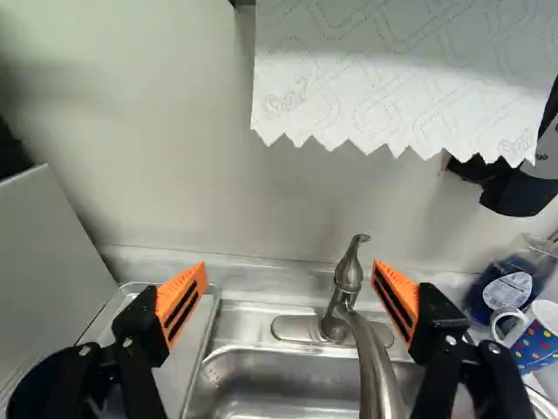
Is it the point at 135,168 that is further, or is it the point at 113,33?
the point at 135,168

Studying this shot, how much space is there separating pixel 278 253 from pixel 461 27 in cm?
42.6

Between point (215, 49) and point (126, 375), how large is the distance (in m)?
0.347

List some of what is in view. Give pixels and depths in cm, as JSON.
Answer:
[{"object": "bottle", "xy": [506, 287], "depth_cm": 39.4}]

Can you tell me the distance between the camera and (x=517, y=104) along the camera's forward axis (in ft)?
0.416

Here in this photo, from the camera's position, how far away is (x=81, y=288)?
373 mm

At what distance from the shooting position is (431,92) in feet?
0.423

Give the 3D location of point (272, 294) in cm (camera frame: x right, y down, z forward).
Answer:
(-3.6, 18.7, 50.6)

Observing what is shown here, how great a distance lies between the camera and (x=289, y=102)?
0.440 feet

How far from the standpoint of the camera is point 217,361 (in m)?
0.403

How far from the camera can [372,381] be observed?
207 millimetres

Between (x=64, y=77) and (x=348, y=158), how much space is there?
1.477ft

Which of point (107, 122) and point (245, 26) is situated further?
point (107, 122)

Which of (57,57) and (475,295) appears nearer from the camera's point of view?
(57,57)

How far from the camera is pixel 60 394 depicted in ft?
0.263

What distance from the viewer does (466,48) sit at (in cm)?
12.0

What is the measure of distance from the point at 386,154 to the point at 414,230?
0.183 m

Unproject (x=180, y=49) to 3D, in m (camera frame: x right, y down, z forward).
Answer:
(-0.143, -0.224, 0.274)
